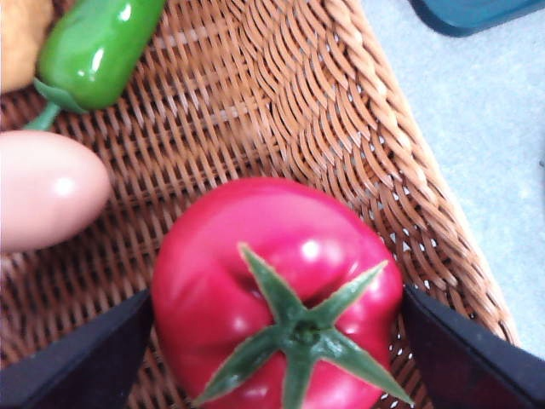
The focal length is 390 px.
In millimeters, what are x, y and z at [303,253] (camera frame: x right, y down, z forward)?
(7, 13, 102)

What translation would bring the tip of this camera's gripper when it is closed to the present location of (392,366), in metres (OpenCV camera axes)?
(0.040, 0.029, 0.017)

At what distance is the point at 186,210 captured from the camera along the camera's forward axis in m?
0.117

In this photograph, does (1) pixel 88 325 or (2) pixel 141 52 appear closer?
(1) pixel 88 325

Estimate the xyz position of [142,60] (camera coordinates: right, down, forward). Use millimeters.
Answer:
(-65, -69, 185)

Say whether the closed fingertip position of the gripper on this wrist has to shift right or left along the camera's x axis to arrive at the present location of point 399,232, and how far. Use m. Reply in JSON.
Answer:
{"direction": "right", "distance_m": 0.043}

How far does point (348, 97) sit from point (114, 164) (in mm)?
108

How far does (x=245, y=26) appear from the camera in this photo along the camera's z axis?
0.610 feet

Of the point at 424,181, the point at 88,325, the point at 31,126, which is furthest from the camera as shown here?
the point at 31,126

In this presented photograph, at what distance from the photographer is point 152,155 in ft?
0.591

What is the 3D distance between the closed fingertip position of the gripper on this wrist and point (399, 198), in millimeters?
54

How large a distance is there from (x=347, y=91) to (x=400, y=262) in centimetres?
6.7

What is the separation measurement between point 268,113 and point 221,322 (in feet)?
0.375

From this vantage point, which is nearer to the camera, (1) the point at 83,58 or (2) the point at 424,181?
(2) the point at 424,181

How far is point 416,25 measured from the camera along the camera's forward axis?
0.708ft

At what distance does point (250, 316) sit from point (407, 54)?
17.6cm

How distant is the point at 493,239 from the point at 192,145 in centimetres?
15.8

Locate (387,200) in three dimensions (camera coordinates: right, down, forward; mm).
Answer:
(40, -2, 142)

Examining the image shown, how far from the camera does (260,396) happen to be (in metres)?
0.102

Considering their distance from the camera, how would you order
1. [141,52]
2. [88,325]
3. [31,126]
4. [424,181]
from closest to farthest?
1. [88,325]
2. [424,181]
3. [31,126]
4. [141,52]

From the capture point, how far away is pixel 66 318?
0.531 ft

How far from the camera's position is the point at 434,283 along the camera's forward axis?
0.440 ft

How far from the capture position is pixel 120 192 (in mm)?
173

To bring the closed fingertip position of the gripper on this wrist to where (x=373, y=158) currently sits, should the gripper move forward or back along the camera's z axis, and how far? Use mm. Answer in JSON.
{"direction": "forward", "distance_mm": 18}

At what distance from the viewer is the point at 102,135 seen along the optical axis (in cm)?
17.6

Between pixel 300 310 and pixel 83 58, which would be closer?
pixel 300 310

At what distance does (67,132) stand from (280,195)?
119 mm
